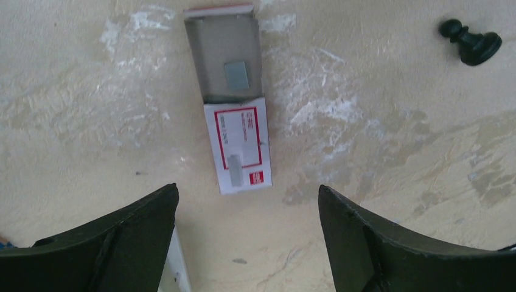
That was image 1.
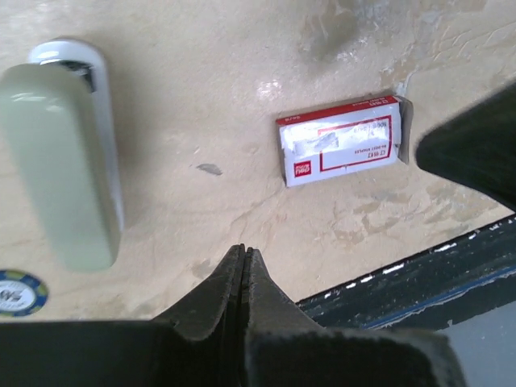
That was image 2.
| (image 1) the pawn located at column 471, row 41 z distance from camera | 16 cm |
